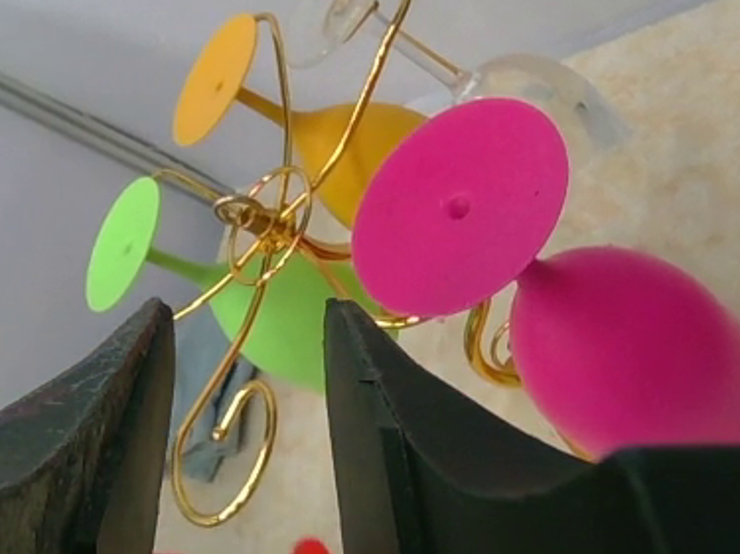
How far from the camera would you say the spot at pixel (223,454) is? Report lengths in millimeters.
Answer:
865mm
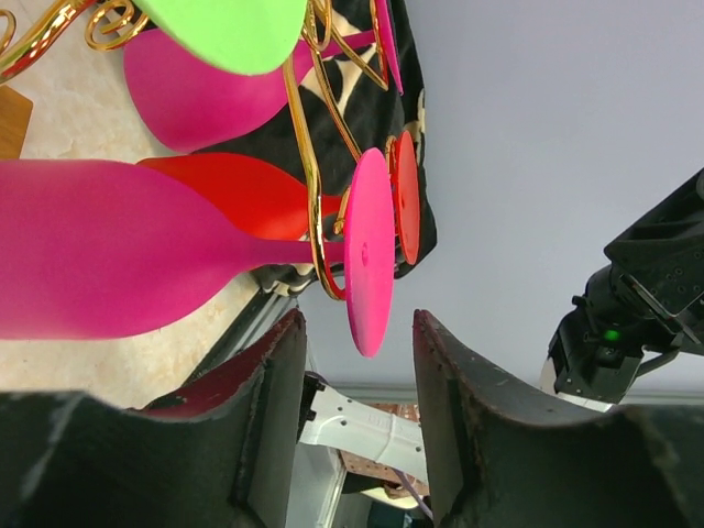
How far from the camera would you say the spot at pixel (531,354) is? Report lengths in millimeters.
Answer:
813mm
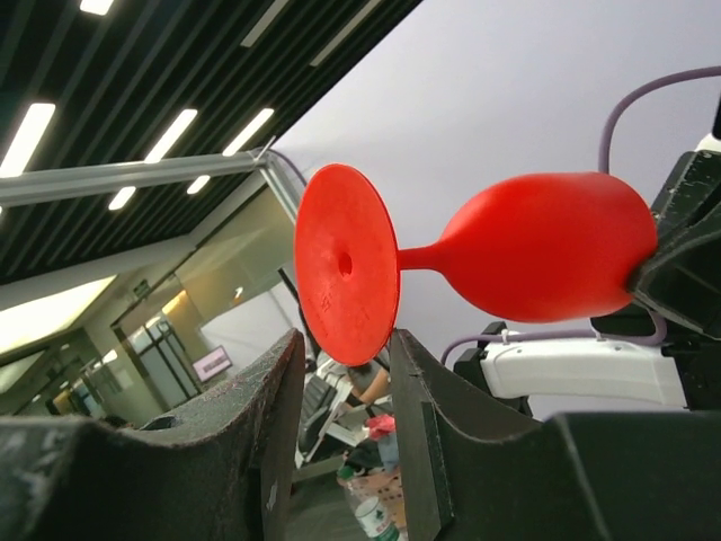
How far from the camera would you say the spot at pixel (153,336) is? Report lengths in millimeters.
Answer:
4528mm
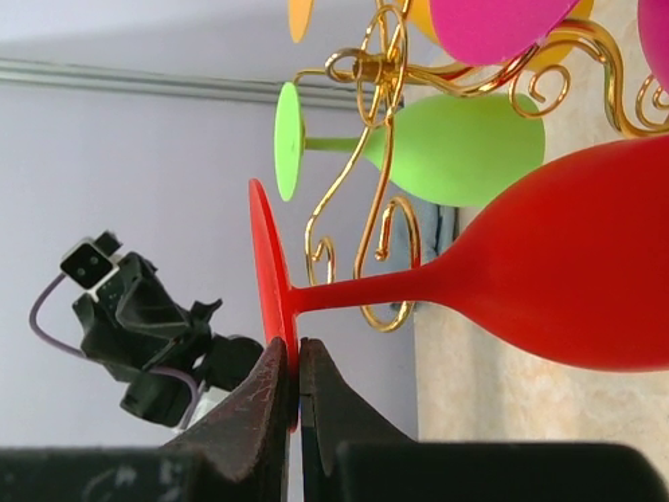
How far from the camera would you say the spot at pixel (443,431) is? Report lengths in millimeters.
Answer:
834mm
